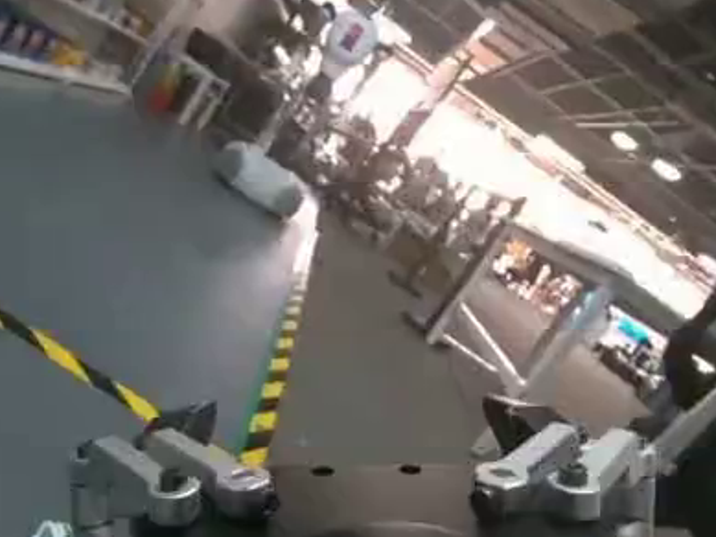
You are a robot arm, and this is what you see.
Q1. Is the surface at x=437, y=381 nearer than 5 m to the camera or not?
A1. Yes.

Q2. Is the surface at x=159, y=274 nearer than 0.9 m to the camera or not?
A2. No.

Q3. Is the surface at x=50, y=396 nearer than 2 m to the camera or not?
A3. Yes.

